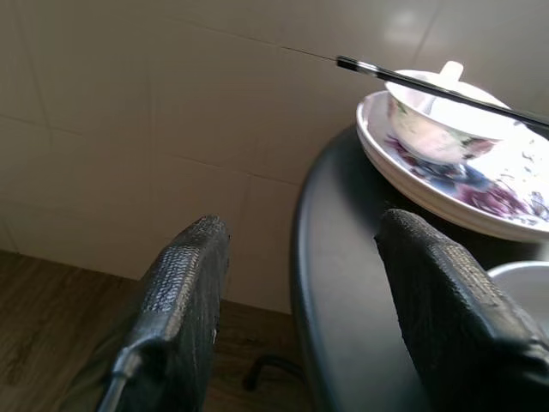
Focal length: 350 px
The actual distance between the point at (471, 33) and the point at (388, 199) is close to 29.0 centimeters.
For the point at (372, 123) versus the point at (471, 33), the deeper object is the point at (471, 33).
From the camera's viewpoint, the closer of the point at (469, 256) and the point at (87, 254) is the point at (469, 256).
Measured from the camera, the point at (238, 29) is 46.2 centimeters away.
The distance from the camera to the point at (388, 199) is 29.6 centimeters.
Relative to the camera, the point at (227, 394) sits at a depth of 80.8 centimeters.
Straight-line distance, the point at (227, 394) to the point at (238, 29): 76.6 centimeters.
